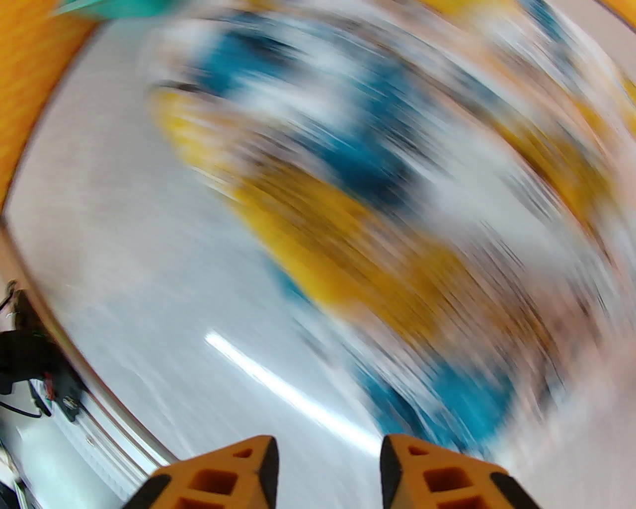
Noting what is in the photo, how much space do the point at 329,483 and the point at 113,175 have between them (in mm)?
337

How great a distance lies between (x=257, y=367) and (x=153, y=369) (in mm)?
100

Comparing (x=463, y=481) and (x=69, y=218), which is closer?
(x=463, y=481)

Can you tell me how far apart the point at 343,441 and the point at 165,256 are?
0.20 m

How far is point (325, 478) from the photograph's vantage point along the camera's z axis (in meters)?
0.21

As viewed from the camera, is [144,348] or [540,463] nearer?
[540,463]

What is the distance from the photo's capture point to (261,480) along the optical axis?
0.07 m

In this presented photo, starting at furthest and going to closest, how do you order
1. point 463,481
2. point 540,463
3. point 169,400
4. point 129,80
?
point 129,80 > point 169,400 > point 540,463 > point 463,481

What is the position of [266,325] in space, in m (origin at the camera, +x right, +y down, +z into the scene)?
(-0.037, 0.039, 0.231)

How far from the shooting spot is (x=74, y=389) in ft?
0.91

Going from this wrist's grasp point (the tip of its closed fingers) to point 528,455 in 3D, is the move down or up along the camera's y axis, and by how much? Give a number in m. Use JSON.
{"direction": "down", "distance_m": 0.092}

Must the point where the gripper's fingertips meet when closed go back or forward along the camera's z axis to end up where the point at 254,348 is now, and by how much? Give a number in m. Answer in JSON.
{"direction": "forward", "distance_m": 0.142}

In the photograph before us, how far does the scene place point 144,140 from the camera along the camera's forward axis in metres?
0.27

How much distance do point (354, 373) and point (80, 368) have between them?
11.34 inches

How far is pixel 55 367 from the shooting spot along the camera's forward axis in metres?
0.28

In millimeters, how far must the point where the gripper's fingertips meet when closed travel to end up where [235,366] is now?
159

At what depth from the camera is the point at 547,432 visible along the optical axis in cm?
18.3

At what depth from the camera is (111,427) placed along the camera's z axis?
0.27 m

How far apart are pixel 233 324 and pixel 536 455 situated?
0.26m

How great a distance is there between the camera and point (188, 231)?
0.817 feet

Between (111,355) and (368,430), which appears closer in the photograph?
(368,430)

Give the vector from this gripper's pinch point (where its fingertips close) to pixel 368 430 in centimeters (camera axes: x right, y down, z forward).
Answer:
(3.2, 6.1, 12.0)

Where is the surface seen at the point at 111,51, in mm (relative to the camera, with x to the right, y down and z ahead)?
(-284, -298, 301)

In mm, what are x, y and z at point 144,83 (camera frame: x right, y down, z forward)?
(-187, -201, 275)

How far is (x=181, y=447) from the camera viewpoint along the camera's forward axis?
23.9cm

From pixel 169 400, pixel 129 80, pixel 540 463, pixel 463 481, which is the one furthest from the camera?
pixel 129 80

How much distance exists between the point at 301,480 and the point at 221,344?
0.400ft
